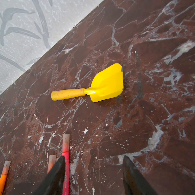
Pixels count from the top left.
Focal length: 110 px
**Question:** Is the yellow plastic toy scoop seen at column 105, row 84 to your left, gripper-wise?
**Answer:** No

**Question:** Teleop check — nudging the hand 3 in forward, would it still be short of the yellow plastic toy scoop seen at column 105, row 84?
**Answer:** Yes

